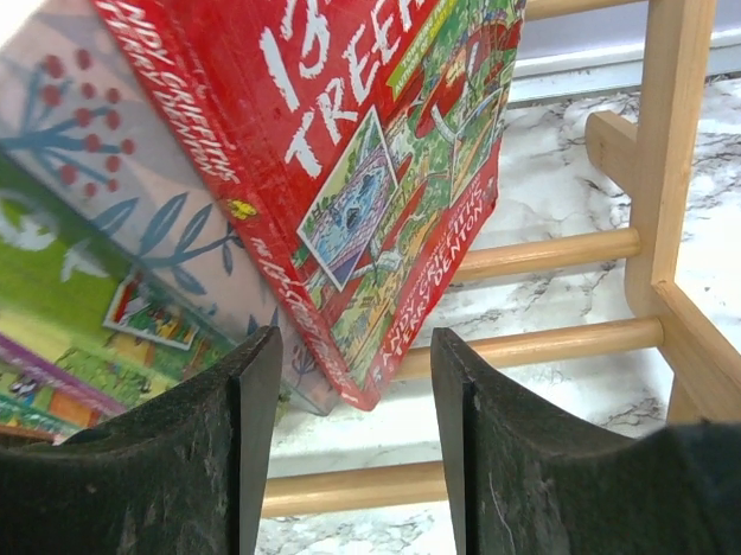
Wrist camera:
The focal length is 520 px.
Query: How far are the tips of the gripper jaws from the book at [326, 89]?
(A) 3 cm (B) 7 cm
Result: (B) 7 cm
